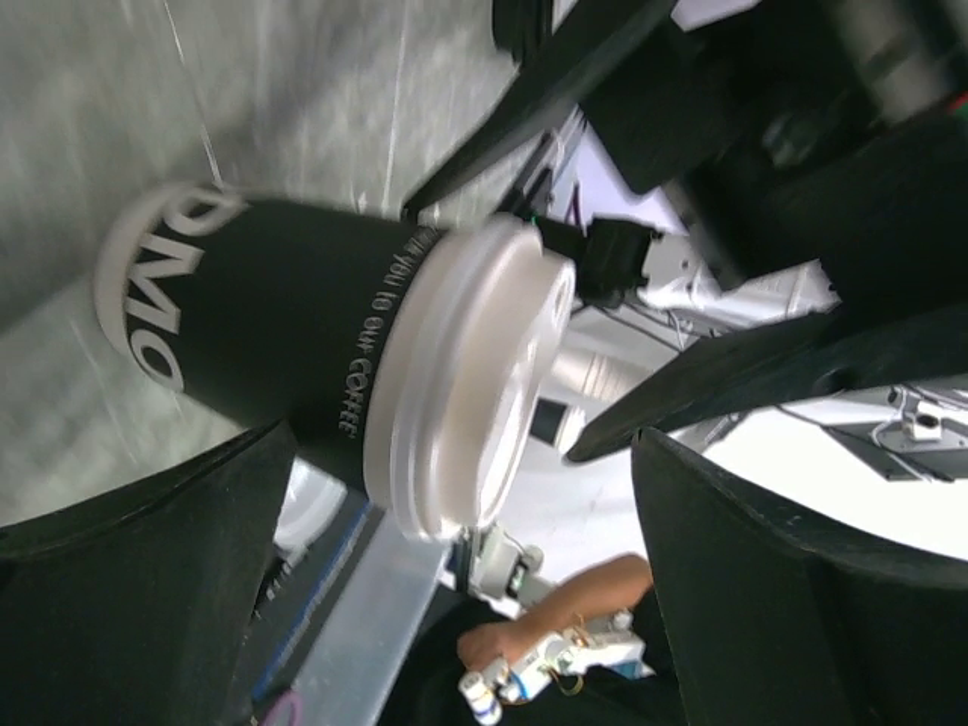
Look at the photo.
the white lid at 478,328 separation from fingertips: 3.4 centimeters
